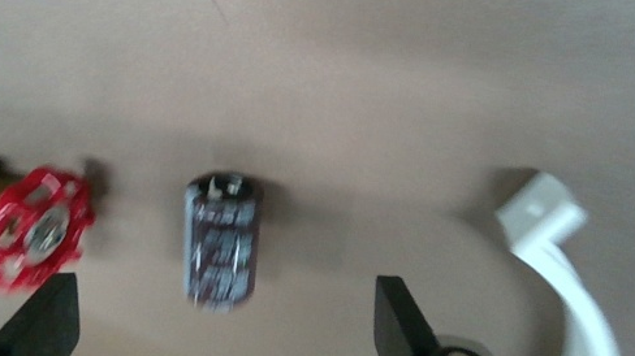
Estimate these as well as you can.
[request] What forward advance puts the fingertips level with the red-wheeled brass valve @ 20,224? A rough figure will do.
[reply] Approx. 2 centimetres.
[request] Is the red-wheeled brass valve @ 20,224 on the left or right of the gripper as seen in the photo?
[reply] Left.
